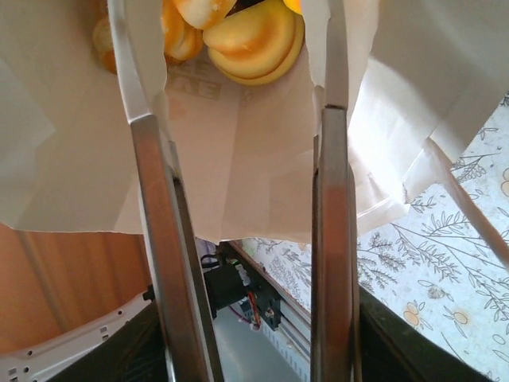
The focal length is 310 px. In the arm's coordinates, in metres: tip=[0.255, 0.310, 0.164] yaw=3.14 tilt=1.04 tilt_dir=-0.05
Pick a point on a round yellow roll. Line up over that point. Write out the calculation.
Round yellow roll: pixel (258, 32)
Where the gripper would land: (507, 189)
Error right in the image ≈ -0.116 m
Error up in the image ≈ 0.080 m
Image right, in the arm's axes = (cos(yaw), sin(yaw)) = (cos(3.14), sin(3.14)) = (-1.000, 0.002)
Image up, in the arm's axes = (-sin(yaw), cos(yaw)) = (-0.002, -1.000)
Move = error right × image right + error up × image up = -0.116 × (-1.000, 0.002) + 0.080 × (-0.002, -1.000) = (0.116, -0.080) m
Target = tip + move = (0.255, 0.310) + (0.116, -0.080) = (0.371, 0.230) m
Distance to move = √(0.116² + (-0.080)²) = 0.141 m
Lined up before moving (within 0.02 m)? 0.141 ≥ 0.02, so no
